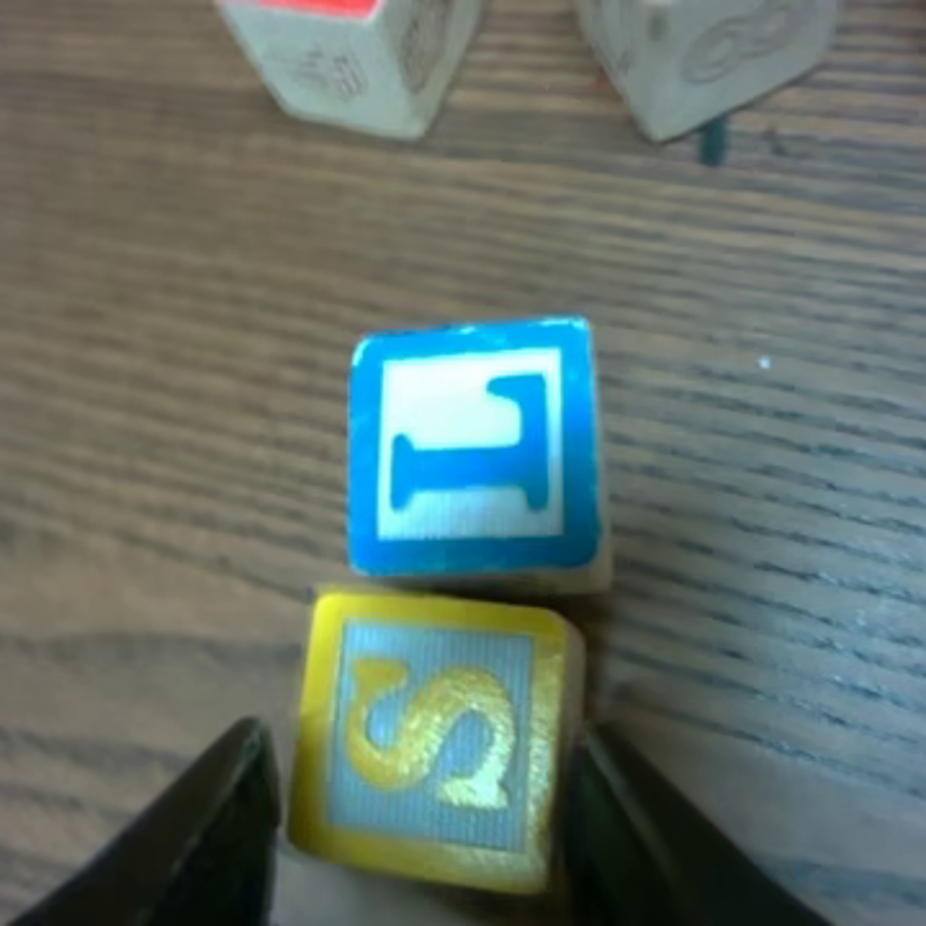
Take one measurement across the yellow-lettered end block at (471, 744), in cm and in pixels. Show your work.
Actual span ≈ 3.0 cm
Edges: (301, 724), (564, 755)
Apparent span = sqrt((564 - 301)^2 + (755 - 724)^2) = 265 px
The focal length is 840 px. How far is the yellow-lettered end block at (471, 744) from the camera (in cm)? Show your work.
Distance from the camera = focal length * actual span / apparent span = 840 * 3.0 / 265 = 9.5 cm
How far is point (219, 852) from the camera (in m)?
0.072
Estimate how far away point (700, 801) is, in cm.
11.2
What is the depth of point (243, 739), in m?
0.085
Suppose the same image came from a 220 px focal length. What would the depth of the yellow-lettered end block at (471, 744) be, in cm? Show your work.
Distance from the camera = focal length * actual span / apparent span = 220 * 3.0 / 265 = 2.5 cm
